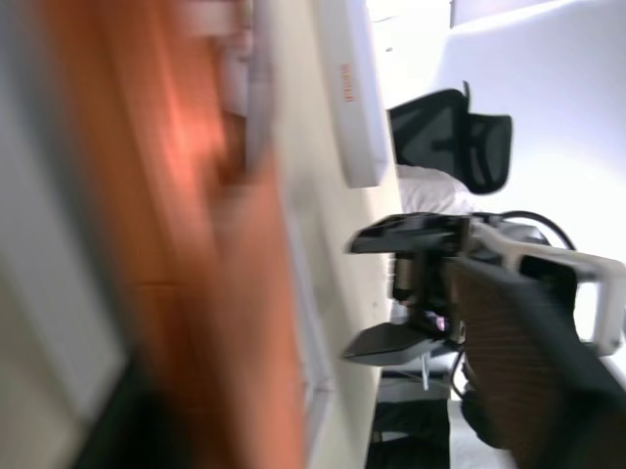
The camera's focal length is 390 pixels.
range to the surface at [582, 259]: 19.0 cm
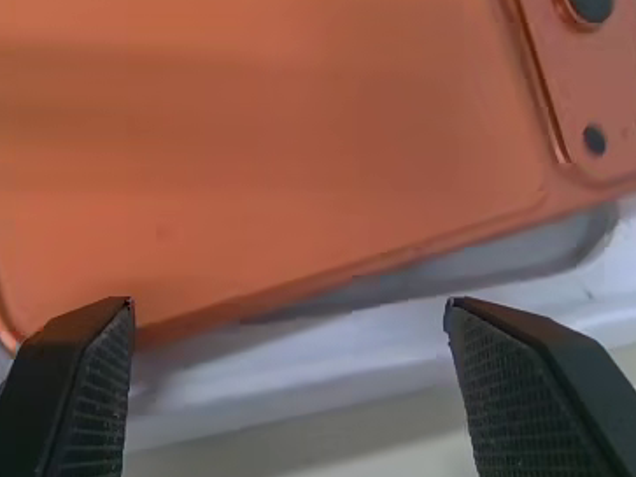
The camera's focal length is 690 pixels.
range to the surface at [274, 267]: 11.9 cm
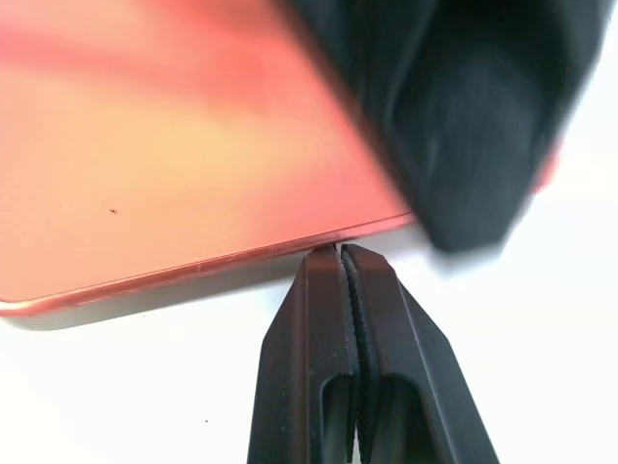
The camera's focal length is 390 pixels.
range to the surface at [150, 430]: 8.4 cm
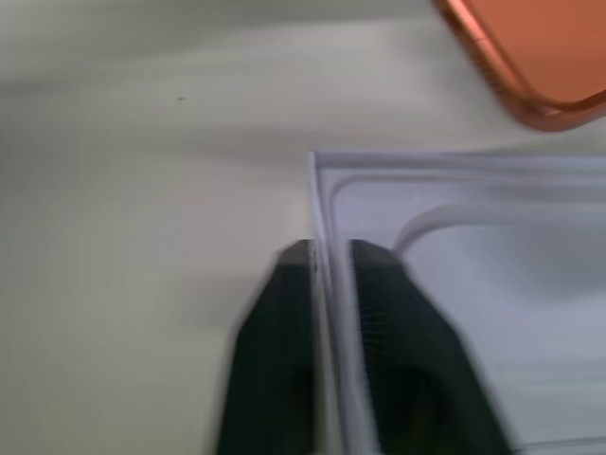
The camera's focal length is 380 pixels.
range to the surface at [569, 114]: 12.2 cm
